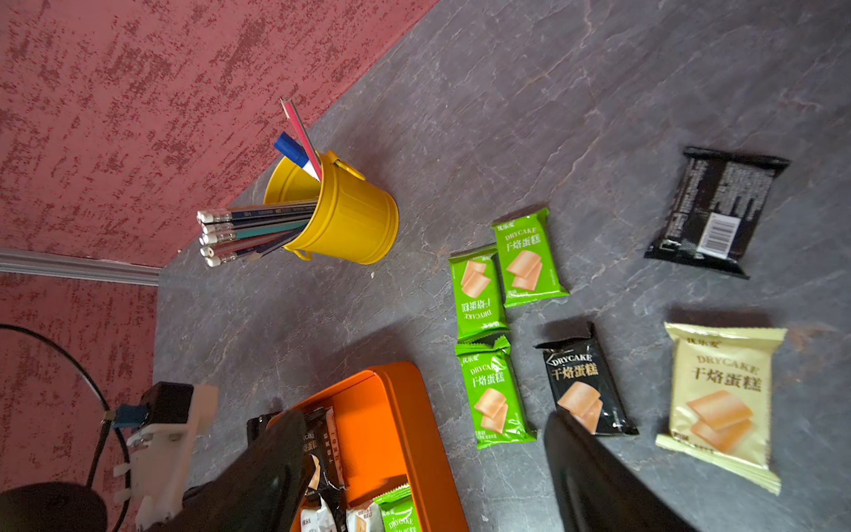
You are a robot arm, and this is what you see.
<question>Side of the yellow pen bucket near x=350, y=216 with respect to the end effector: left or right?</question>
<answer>left</answer>
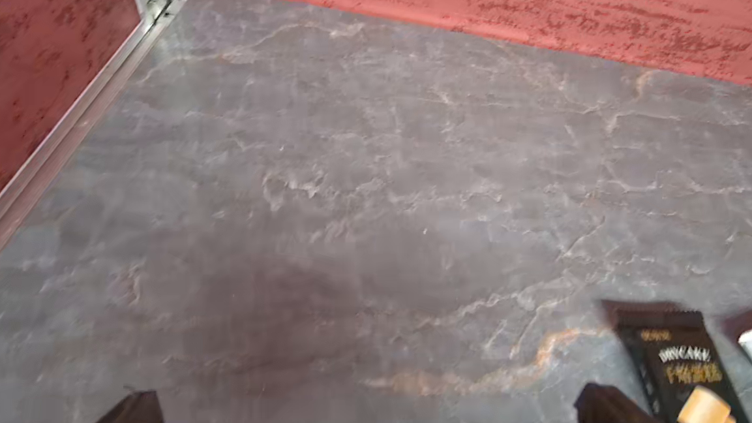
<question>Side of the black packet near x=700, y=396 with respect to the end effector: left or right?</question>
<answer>right</answer>
